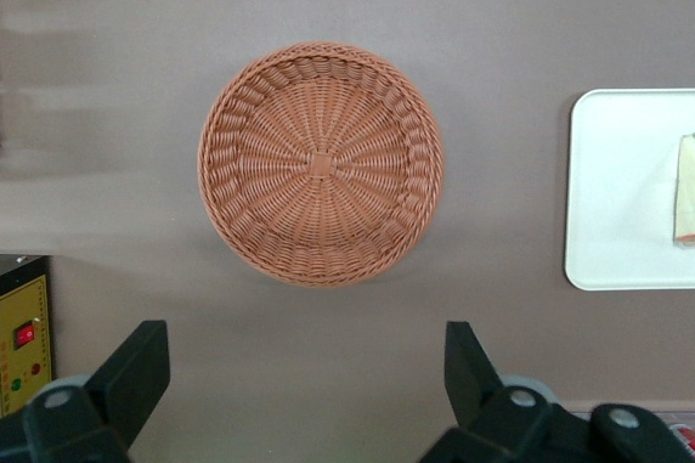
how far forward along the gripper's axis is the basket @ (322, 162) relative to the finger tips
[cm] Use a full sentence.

The fingertips would draw level with the basket @ (322, 162) after a forward move of 44.6 cm.

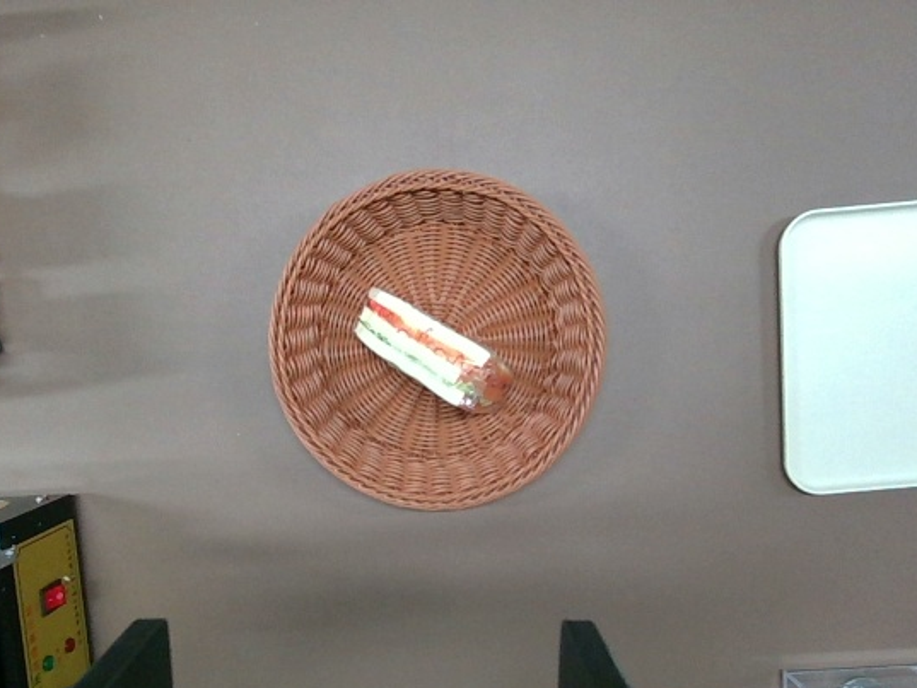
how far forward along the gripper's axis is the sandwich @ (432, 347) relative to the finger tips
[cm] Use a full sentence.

The fingertips would draw level with the sandwich @ (432, 347) after a forward move of 38.3 cm.

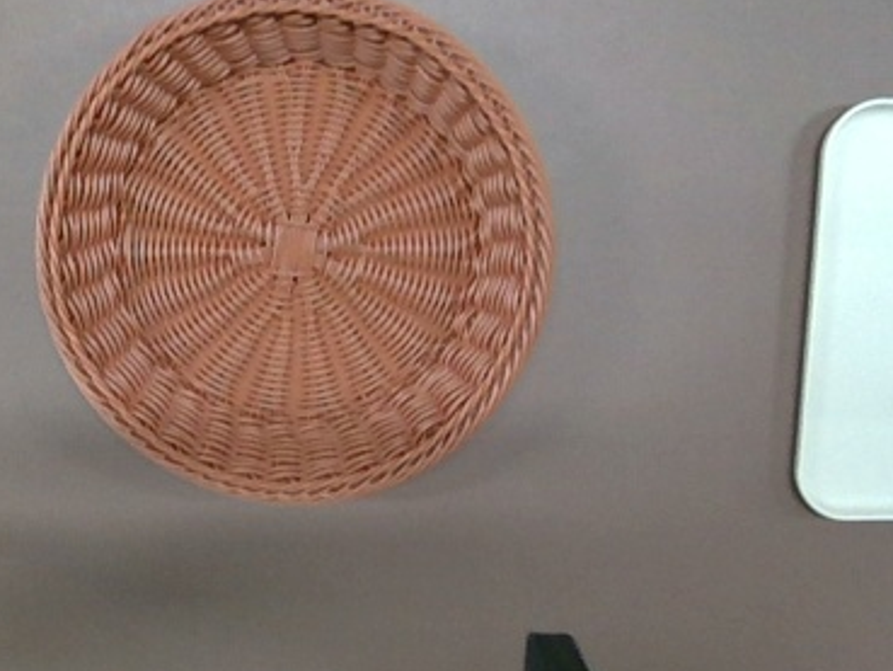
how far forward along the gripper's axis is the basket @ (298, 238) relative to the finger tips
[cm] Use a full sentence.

The fingertips would draw level with the basket @ (298, 238) after a forward move of 42.3 cm.

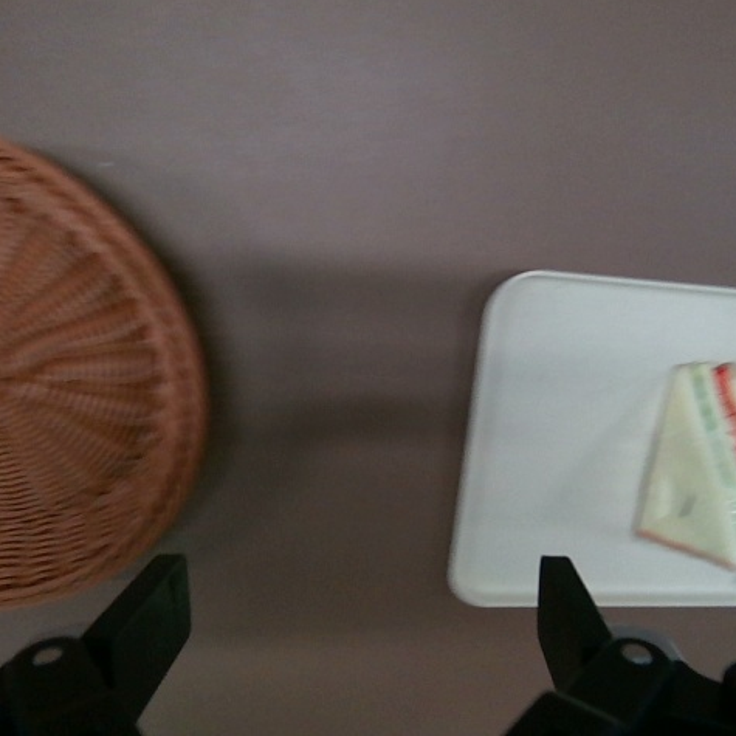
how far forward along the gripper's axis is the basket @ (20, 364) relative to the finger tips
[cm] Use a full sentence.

The fingertips would draw level with the basket @ (20, 364) after a forward move of 21.7 cm.

